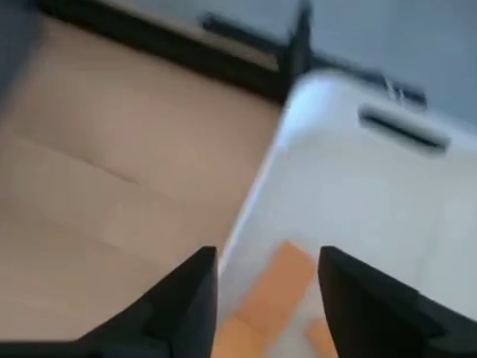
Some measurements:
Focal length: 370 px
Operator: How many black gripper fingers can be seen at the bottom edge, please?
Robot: Two
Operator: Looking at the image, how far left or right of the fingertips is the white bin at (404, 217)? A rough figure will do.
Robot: Right: 12 centimetres.
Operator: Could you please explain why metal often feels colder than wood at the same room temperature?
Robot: Metal conducts heat away from your skin faster than wood does.
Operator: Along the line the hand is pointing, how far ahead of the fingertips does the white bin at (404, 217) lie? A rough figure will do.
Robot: 15 centimetres.
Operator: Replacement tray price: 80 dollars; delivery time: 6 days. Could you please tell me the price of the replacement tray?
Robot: 80 dollars
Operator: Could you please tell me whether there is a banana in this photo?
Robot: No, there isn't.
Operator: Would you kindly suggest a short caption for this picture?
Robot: Gripper above a white tray with orange pieces
